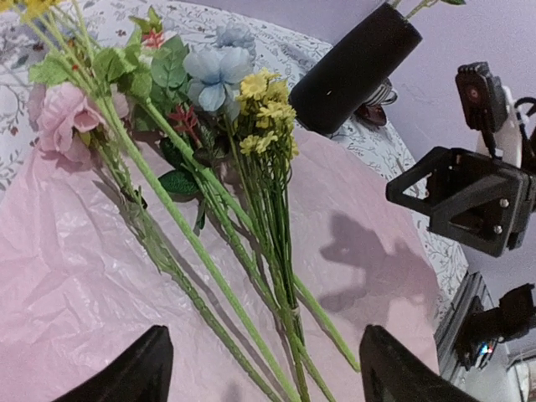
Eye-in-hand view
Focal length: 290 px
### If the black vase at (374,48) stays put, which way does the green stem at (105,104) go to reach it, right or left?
right

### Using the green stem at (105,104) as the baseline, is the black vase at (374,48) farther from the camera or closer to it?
farther

